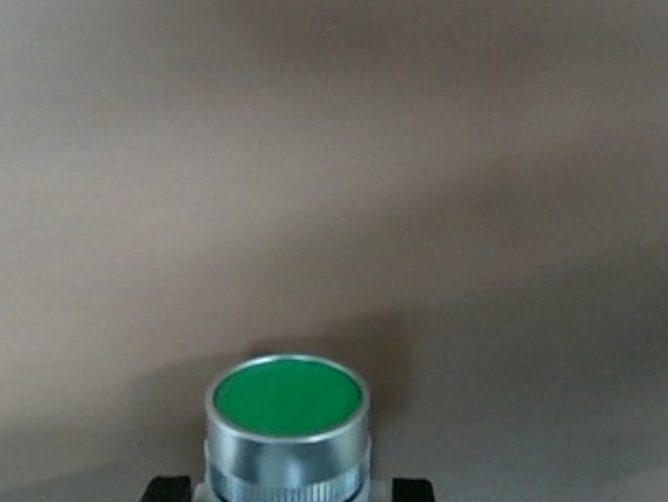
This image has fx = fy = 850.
Is the point at (524, 349) more than 32 cm from where the picture was taken? Return JSON.
Answer:
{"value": false}
What depth does the camera see the point at (169, 419) at (cm)? Return JSON.
Answer:
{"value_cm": 16.7}
Give the depth of the point at (77, 452) relative to the camera. I need it in cm. Return JSON.
Answer:
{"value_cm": 16.9}
What's the camera depth reading for the point at (237, 334) (cm)? Return JSON.
Answer:
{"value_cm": 16.0}
Depth to the point at (528, 132), please. I need it in cm. Return JSON.
Answer:
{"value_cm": 14.6}
What's the depth of the point at (40, 112) in this frame (cm)? Return JSON.
Answer:
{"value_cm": 14.0}
At what distance from the camera does the point at (309, 386) appear (cm)? Return JSON.
Answer:
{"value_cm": 14.4}
how far is the point at (524, 349) from the point at (237, 334) in real life
I need it in cm. Return JSON.
Answer:
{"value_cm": 5.5}
